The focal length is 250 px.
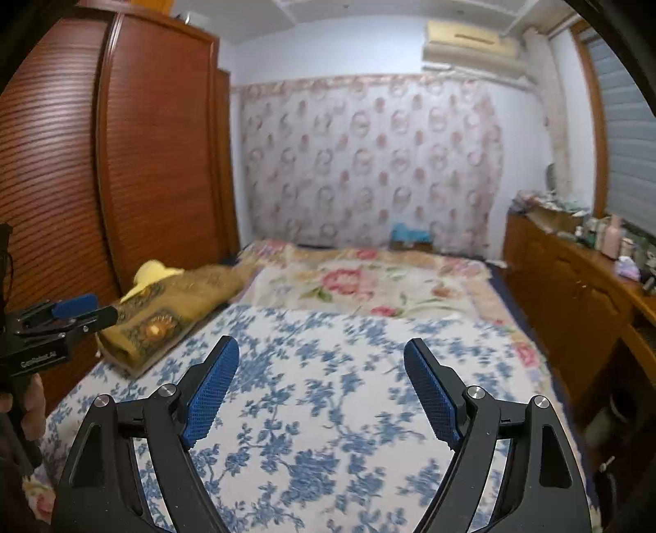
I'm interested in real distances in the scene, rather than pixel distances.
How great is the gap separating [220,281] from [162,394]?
48.8 centimetres

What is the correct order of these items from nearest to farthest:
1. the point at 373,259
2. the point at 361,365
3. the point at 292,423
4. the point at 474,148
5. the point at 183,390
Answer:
the point at 183,390 < the point at 292,423 < the point at 361,365 < the point at 373,259 < the point at 474,148

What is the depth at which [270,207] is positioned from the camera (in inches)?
88.15

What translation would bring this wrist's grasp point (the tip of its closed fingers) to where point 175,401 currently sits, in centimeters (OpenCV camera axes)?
(-4.9, 0.6, -6.5)

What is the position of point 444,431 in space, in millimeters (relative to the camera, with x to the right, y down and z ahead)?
(40, 52, 63)

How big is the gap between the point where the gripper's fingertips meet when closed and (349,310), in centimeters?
80.9

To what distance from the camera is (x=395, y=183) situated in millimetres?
1878

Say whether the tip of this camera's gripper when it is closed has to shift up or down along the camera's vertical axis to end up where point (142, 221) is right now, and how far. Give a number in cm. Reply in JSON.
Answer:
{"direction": "up", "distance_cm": 23.9}

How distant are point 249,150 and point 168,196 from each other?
137.2cm

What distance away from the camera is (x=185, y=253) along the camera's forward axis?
1086 mm

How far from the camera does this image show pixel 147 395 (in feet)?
0.841

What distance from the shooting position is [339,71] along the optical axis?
1.595 metres

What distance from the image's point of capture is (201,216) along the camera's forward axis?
1.179 m

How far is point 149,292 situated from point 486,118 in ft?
7.510

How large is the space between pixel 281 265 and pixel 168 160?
79.4cm

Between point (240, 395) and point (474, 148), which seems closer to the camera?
point (240, 395)

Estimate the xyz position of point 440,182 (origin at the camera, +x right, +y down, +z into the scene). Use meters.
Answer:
(0.934, -0.703, 1.751)

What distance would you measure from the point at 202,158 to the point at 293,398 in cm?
125.9

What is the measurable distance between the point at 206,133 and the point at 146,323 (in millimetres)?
1155

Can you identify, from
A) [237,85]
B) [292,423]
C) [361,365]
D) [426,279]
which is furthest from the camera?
[237,85]

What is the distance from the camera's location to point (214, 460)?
0.190 meters

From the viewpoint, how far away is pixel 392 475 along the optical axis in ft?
0.580

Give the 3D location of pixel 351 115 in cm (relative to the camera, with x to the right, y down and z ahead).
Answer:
(23.0, -125.5, 173.4)

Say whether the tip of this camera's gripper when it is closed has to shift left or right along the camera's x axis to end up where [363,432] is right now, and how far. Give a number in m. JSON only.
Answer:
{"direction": "right", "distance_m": 0.043}

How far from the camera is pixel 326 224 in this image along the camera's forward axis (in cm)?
216.4

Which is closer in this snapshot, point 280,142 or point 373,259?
point 373,259

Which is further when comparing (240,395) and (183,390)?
(240,395)
